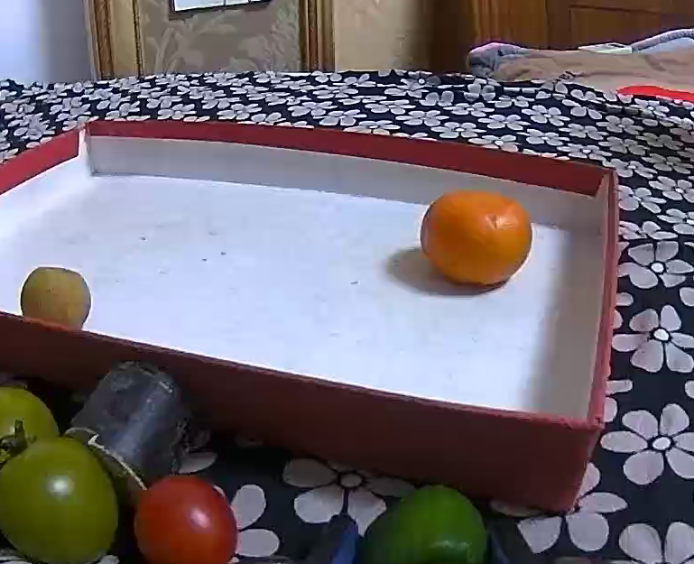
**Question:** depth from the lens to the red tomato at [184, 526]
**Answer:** The camera is 0.151 m from the red tomato at [184, 526].

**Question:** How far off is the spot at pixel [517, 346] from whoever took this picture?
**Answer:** The camera is 0.238 m from the spot at pixel [517, 346].

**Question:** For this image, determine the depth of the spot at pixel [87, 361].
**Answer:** It's 0.203 m away.

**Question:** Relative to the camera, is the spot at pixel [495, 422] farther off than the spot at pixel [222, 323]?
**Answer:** Nope.

